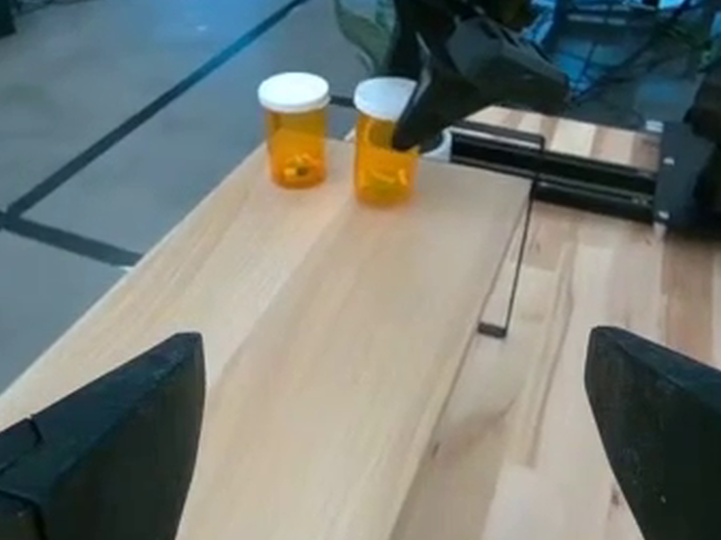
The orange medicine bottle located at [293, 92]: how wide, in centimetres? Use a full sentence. The orange medicine bottle located at [293, 92] is roughly 3.9 cm across.
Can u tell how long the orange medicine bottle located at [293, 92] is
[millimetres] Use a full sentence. Judging from the image, the orange medicine bottle located at [293, 92] is about 74 mm long.
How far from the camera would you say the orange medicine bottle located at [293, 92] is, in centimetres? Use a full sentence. The z-distance from the camera to the orange medicine bottle located at [293, 92] is 43.7 cm.
